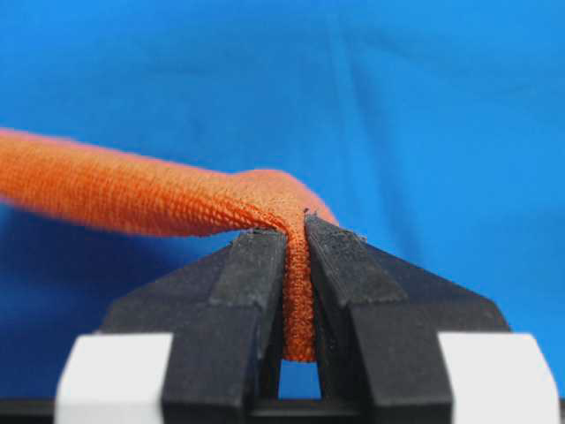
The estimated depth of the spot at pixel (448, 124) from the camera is 35.8 cm.
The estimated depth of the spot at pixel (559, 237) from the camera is 32.2 cm.
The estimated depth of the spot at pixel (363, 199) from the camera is 34.1 cm.
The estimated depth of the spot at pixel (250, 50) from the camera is 39.5 cm.
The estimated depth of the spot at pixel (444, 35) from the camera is 38.7 cm.
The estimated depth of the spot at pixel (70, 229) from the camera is 34.8 cm.
